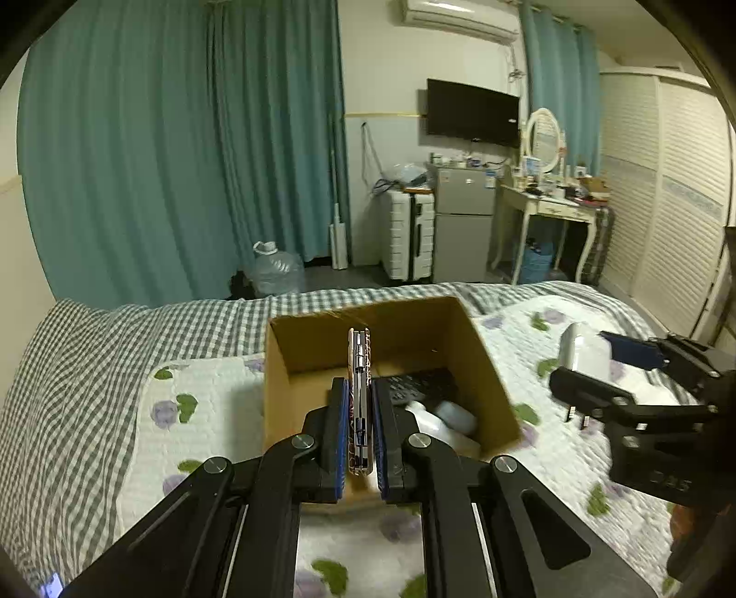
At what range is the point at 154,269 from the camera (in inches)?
41.84

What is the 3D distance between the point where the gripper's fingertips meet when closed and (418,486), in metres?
0.070

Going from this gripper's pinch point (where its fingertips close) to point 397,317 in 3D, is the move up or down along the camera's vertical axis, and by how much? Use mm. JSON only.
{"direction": "up", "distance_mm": 32}

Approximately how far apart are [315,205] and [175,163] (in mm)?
1089

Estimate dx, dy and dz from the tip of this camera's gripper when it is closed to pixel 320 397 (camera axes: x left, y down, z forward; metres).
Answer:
(0.045, 0.067, 0.209)

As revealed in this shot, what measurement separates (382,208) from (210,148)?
50.06 inches

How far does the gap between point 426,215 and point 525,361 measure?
139.6 centimetres

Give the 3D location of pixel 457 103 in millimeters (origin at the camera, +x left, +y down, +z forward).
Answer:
(-683, -1442, 1440)

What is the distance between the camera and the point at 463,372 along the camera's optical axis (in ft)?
1.024

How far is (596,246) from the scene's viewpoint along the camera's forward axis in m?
1.629

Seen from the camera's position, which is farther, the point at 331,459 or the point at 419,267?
the point at 419,267

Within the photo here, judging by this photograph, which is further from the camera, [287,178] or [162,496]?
[287,178]

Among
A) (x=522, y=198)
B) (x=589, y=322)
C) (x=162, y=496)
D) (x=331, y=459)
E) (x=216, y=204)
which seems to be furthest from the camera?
(x=216, y=204)

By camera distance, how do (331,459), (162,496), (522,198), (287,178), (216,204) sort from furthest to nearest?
(287,178), (216,204), (522,198), (162,496), (331,459)

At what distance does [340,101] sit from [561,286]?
1.823m

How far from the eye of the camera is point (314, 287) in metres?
2.011

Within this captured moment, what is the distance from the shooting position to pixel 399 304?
309mm

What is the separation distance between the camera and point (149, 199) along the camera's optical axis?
0.970m

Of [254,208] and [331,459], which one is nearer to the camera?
[331,459]

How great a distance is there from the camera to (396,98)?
4.943 ft

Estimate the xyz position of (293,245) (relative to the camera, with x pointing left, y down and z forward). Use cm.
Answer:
(50.0, -54.3, 214.0)

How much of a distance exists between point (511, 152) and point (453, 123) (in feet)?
1.724

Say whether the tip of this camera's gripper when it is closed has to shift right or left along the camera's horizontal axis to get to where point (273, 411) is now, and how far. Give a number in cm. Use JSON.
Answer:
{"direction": "left", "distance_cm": 7.4}

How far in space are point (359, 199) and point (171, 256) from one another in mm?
1324

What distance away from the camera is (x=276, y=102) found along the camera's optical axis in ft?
4.993

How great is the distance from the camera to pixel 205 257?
5.093ft

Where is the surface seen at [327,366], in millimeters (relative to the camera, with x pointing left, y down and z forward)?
(38, 66, 360)
